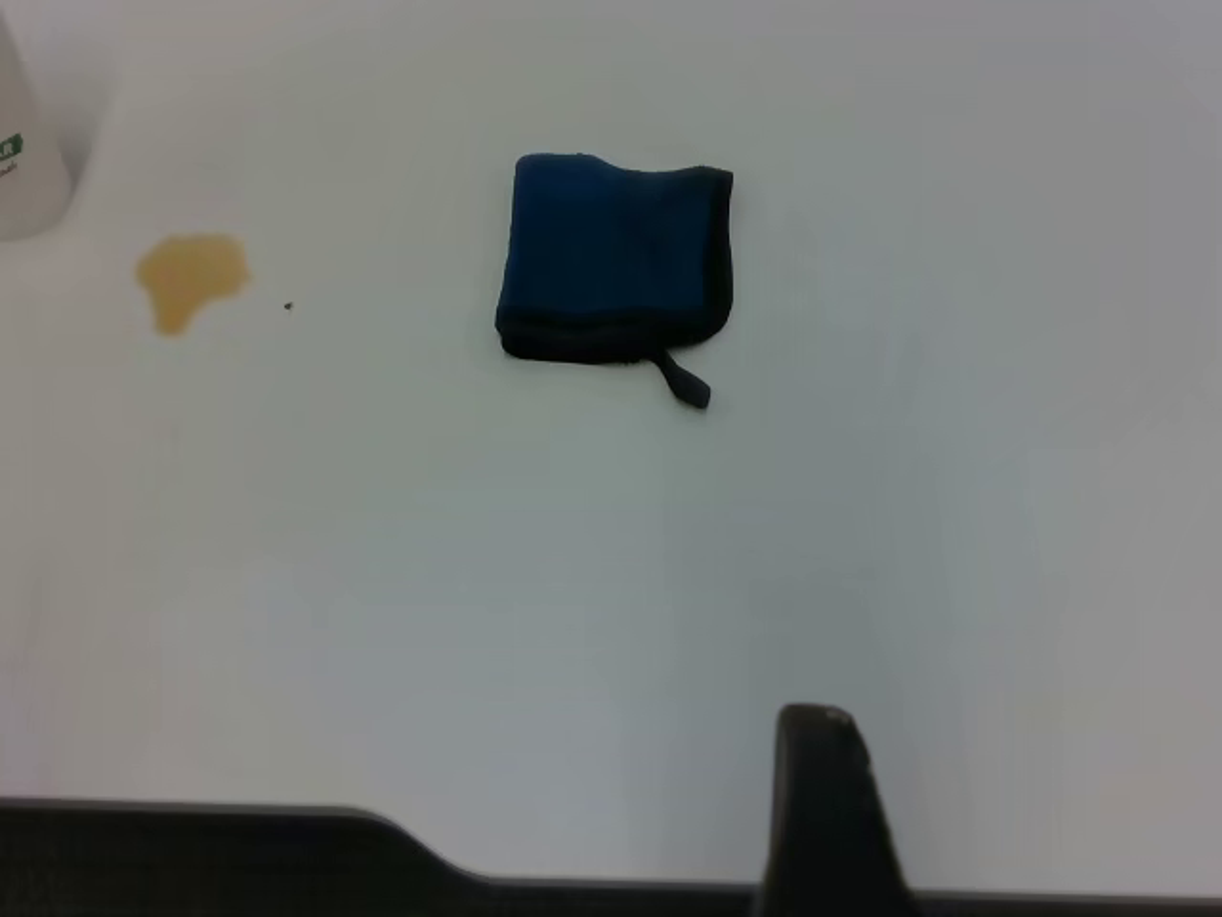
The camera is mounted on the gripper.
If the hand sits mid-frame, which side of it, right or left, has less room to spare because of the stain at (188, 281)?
left
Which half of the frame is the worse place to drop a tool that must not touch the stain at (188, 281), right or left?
left
